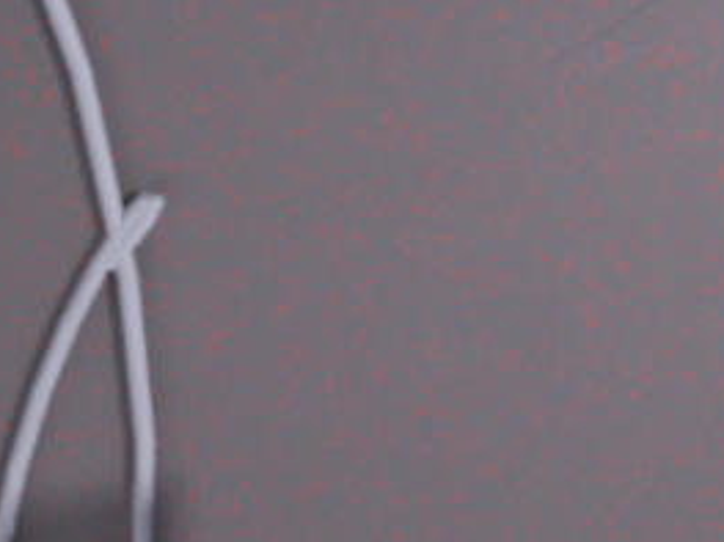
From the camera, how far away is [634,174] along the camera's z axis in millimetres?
223

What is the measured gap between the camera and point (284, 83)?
213mm

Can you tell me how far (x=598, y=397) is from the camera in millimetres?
237

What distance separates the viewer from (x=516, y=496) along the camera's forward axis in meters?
0.243

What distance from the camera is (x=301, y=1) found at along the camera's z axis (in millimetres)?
209

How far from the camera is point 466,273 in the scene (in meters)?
0.227

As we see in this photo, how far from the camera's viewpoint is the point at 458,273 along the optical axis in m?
0.227

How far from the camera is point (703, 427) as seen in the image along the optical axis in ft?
0.789
